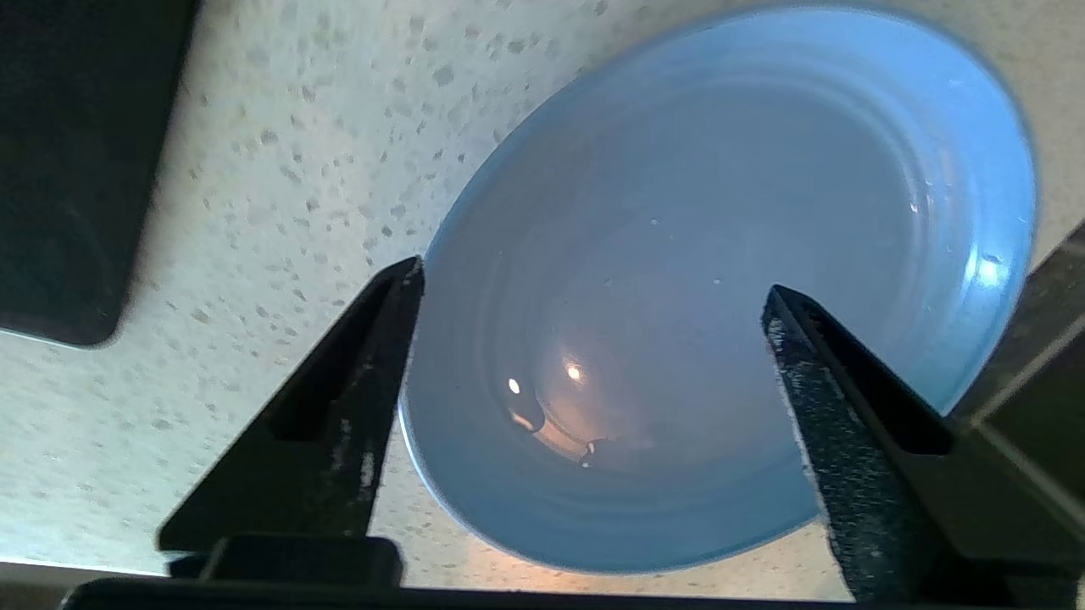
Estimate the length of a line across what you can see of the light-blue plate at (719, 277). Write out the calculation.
Actual size ≈ 20.6 cm
Edges: (439, 499), (987, 66)
Size in the image = √((987 - 439)² + (499 - 66)²) = 698 px
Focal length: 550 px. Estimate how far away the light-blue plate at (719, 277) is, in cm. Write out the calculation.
Distance from the camera = focal length · actual size / size in the image = 550 · 20.6 / 698 = 16.2 cm
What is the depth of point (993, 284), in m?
0.19
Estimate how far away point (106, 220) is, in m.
0.13
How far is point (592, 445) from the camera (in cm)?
20.0
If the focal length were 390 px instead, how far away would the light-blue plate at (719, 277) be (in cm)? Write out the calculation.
Distance from the camera = focal length · actual size / size in the image = 390 · 20.6 / 698 = 11.5 cm
